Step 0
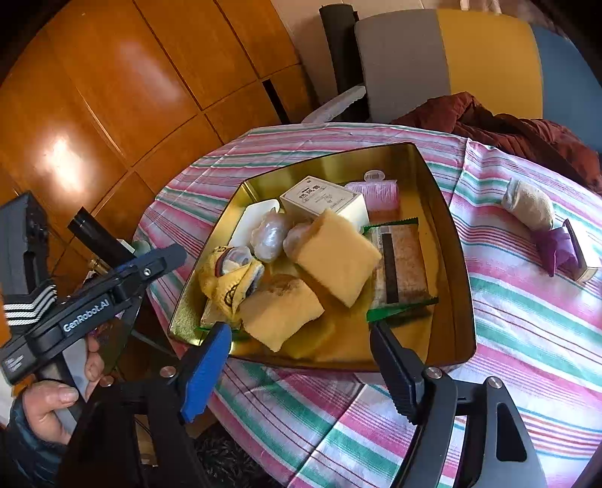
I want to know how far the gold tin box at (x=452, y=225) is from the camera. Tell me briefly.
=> Depth: 6.3 in.
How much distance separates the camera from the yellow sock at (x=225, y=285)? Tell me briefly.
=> 8.4 in.
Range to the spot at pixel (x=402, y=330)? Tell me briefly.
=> 7.2 in from the camera.
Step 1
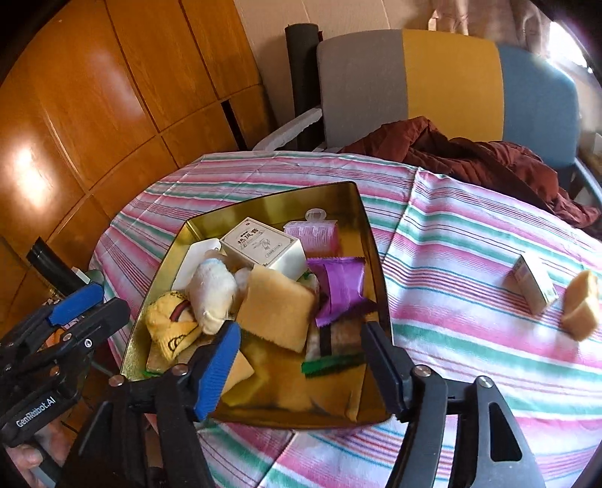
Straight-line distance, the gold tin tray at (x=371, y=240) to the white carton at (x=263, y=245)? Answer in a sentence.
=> That's roughly 4.4 in.
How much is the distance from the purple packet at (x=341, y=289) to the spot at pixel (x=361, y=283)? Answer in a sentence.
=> The distance is about 0.8 in.
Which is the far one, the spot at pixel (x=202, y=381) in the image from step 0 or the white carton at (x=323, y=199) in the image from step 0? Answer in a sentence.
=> The more distant is the white carton at (x=323, y=199) in the image from step 0.
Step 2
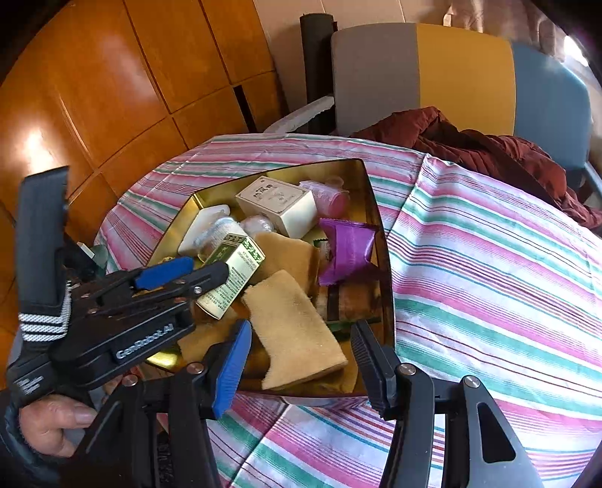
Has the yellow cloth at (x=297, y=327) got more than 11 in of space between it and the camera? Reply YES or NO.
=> NO.
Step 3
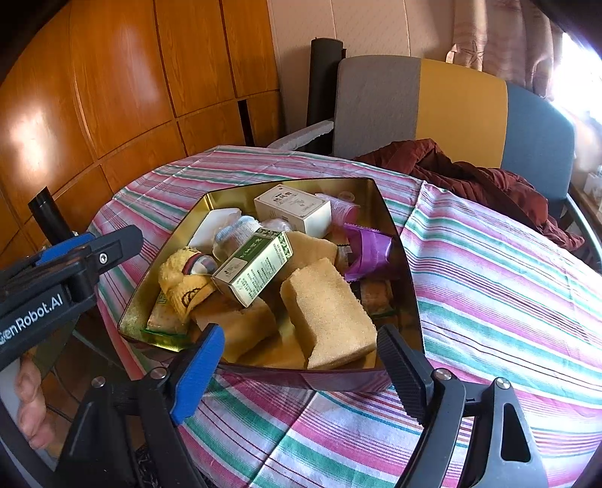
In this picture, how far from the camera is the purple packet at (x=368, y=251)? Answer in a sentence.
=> It's 8.1 in away.
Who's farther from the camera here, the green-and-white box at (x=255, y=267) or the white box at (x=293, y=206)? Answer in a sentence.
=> It would be the white box.
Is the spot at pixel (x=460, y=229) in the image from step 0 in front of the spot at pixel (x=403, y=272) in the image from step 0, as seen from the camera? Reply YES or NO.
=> NO.
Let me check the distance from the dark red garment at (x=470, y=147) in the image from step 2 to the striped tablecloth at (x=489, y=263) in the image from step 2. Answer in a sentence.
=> My estimate is 13.6 in.
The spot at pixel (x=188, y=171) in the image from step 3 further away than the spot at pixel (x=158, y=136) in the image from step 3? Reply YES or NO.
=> NO.
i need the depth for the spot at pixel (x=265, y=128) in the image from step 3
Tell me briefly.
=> Estimated at 47.4 in.
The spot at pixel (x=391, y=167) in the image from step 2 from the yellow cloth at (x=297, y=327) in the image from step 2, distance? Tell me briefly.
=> Just about 12.5 in.
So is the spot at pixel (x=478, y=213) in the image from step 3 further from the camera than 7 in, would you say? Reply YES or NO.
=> YES.
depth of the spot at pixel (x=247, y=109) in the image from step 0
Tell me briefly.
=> Roughly 36.5 in from the viewpoint.
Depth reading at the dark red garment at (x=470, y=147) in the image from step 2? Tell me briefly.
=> Somewhere near 14.1 in.
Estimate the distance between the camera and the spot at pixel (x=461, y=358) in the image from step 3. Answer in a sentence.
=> I'd say 6.6 in.
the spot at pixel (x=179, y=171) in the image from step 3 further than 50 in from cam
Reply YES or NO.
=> NO.
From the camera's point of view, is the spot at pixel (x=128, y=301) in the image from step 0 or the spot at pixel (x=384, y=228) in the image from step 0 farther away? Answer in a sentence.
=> The spot at pixel (x=384, y=228) in the image from step 0 sits farther back.
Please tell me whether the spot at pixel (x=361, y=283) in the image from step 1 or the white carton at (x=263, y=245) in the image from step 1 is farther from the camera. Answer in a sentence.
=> The white carton at (x=263, y=245) in the image from step 1 is deeper.
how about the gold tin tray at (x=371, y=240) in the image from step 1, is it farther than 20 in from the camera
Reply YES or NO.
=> NO.
